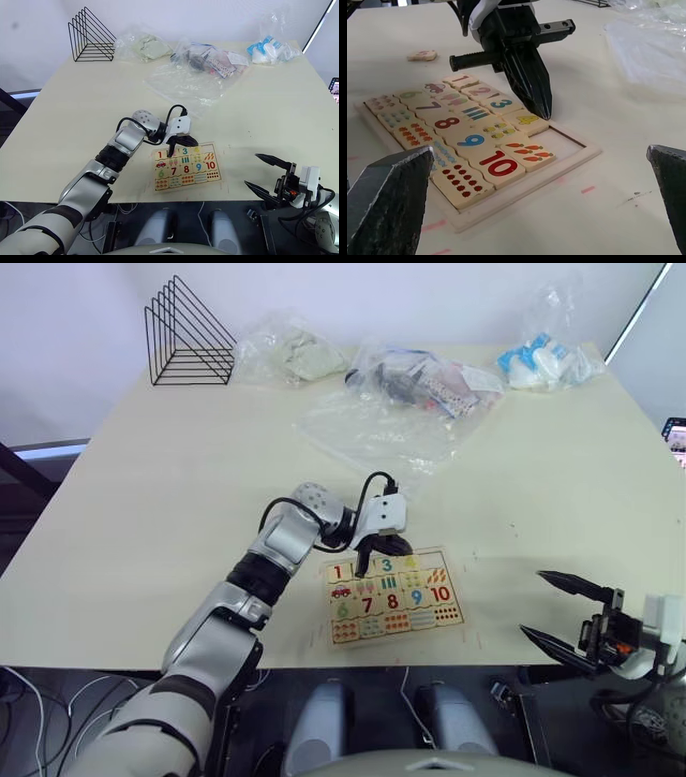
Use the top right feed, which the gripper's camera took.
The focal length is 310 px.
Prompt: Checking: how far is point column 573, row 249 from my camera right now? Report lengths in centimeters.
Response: 16.4 centimeters

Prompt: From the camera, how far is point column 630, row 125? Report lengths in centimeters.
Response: 27.7 centimeters

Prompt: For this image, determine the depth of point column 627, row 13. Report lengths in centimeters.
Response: 67.9 centimeters

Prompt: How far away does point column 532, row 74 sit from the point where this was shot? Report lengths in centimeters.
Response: 28.1 centimeters

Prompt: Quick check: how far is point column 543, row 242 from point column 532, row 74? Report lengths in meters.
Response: 0.158 meters

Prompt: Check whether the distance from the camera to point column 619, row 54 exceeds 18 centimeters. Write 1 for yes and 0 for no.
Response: 1

